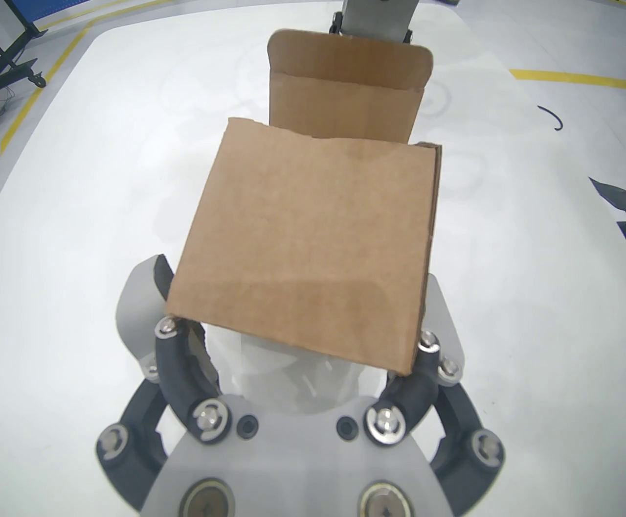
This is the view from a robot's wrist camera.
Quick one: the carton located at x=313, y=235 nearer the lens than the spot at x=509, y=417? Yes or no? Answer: Yes
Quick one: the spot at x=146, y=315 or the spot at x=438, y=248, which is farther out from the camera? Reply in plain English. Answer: For the spot at x=438, y=248 versus the spot at x=146, y=315, the deeper object is the spot at x=438, y=248.
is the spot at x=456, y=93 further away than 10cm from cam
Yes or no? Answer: Yes
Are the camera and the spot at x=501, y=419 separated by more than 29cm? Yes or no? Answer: No
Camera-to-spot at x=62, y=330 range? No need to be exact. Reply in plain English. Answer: Looking through the camera, the spot at x=62, y=330 is about 16cm away.
